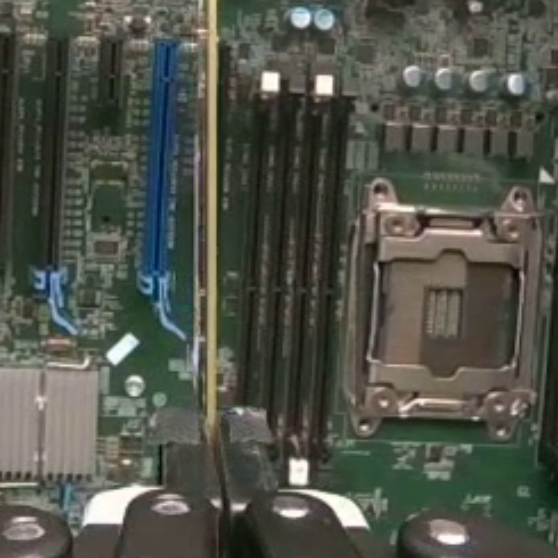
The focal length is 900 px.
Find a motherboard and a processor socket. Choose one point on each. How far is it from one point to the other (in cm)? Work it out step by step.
Motherboard: at (265, 169), depth ≈ 35.2 cm
Processor socket: at (440, 279), depth ≈ 35.6 cm
Difference across the image ≈ 8.3 cm
Depth difference = 35.6 - 35.2 = 0.4 cm
Distance = √(difference across the image² + depth difference²) = √(8.3² + 0.4²) = 8.3 cm
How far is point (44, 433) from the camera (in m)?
0.35
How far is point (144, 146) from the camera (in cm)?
35.3
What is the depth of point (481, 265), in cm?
35.6
